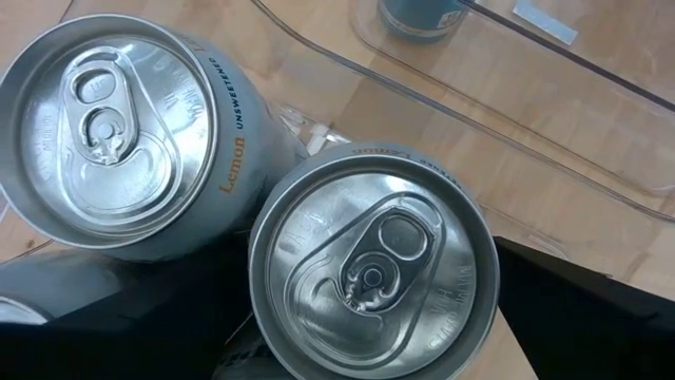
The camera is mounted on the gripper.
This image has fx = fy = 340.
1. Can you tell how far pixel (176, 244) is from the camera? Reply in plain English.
The camera is 3.5 inches from pixel (176, 244).
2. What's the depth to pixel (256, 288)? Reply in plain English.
About 3.3 inches from the camera.
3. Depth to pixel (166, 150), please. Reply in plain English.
I'd estimate 3.2 inches.
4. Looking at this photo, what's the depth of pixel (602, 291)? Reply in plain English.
2.7 inches or so.
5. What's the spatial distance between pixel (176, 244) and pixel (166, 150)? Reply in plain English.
That's roughly 1.0 inches.
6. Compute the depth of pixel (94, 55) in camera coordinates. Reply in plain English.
3.3 inches or so.
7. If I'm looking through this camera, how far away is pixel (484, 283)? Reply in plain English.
Roughly 3.3 inches.
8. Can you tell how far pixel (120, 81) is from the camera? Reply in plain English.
It's 3.2 inches away.
